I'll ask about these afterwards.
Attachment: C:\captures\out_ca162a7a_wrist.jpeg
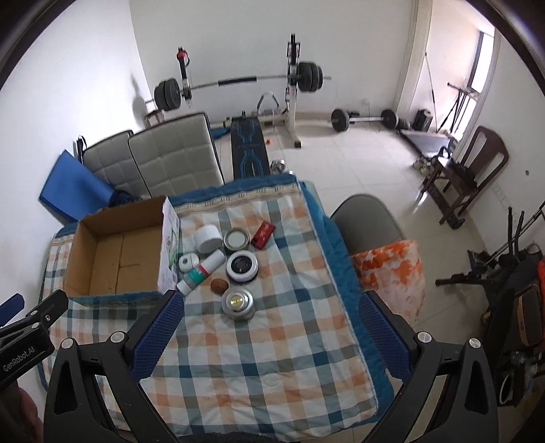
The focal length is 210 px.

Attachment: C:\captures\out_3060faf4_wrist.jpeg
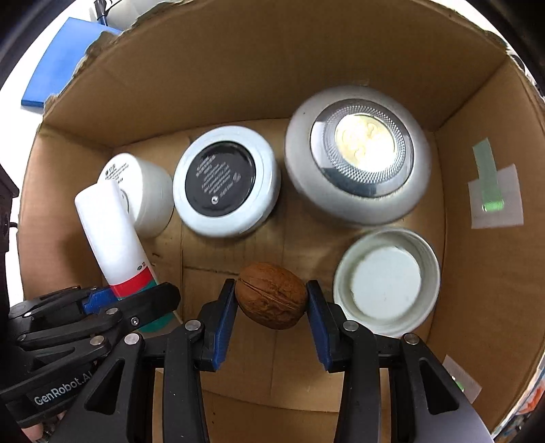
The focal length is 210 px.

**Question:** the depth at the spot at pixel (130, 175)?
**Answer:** 10.4 centimetres

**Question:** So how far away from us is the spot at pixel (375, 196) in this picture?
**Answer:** 6.4 centimetres

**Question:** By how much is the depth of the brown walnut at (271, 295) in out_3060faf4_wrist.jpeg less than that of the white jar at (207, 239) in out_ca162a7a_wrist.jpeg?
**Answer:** 37.2 centimetres

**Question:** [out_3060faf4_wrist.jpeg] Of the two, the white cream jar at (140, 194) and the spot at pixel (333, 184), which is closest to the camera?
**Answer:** the spot at pixel (333, 184)

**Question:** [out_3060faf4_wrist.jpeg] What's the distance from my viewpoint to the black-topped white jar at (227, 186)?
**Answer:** 10.7 centimetres

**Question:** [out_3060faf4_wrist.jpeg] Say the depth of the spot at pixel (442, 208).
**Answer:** 9.8 centimetres

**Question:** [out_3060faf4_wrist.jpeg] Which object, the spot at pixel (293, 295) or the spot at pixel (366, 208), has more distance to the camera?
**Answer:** the spot at pixel (293, 295)

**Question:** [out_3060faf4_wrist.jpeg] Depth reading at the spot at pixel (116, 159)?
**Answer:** 10.7 centimetres

